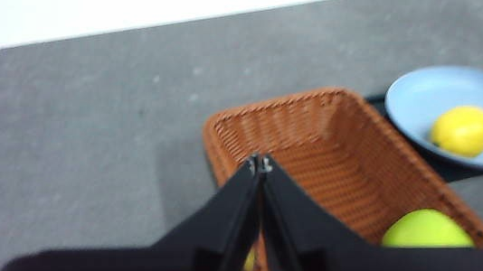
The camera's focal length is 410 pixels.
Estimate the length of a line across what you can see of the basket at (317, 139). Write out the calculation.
True size ≈ 26.1 cm
Edges: (220, 113), (468, 208)
Size in pixels = √((468 - 220)² + (208 - 113)²) = 266 px
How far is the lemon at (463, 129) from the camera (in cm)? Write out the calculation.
True size ≈ 6.4 cm
Edges: (452, 154), (474, 106)
Size in pixels = √((474 - 452)² + (154 - 106)²) = 53 px
Distance = focal length × true size / size in pixels = 410 × 6.4 / 53 = 49.5 cm
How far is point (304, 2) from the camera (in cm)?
86.0
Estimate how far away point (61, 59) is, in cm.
69.2
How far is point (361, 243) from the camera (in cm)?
7.9
